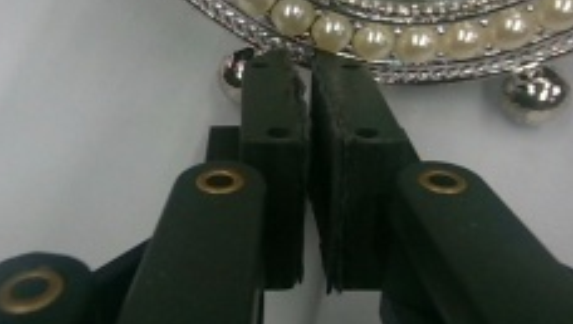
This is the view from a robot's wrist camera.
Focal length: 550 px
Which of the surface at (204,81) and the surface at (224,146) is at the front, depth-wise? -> The surface at (224,146).
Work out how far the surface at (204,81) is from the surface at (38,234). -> Approximately 46 mm.
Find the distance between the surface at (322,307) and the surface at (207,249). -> Approximately 45 mm.
